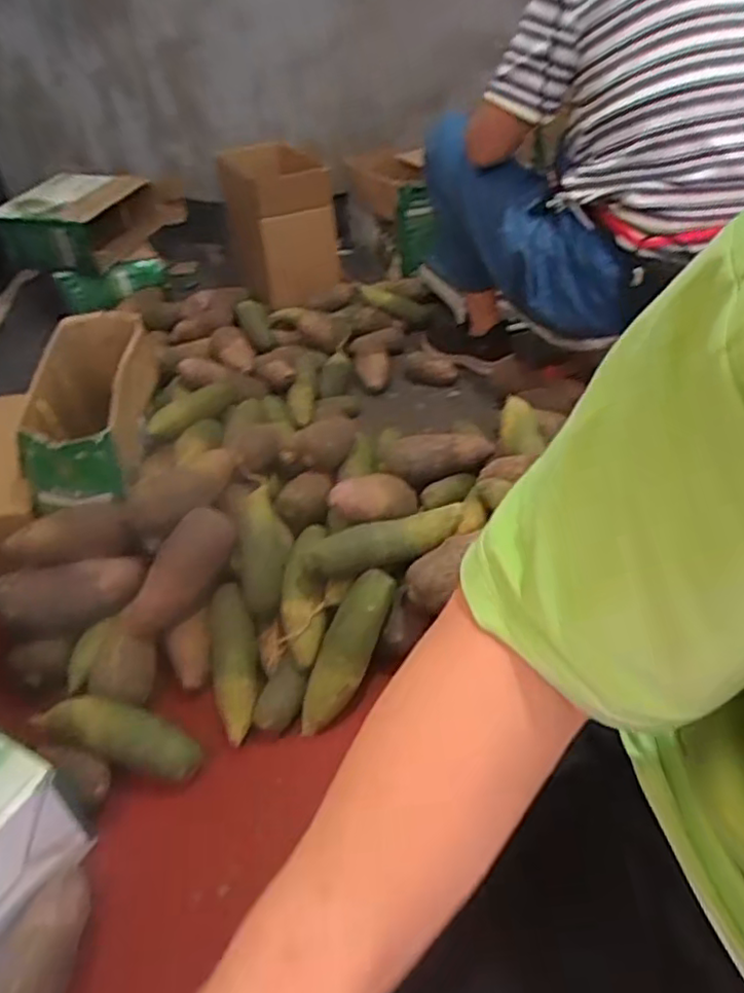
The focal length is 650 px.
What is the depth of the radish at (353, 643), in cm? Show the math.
Edge pixels: (377, 570), (314, 735)
True span ≈ 21.0 cm
Apparent span = √((377 − 314)² + (735 − 570)²) = 177 px
Distance from the camera = focal length × true span / apparent span = 650 × 21.0 / 177 = 77.1 cm
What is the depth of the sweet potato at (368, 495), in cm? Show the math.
Edge pixels: (328, 504), (416, 493)
True span ≈ 11.7 cm
Apparent span = √((416 − 328)² + (504 − 493)²) = 89 px
Distance from the camera = focal length × true span / apparent span = 650 × 11.7 / 89 = 85.4 cm
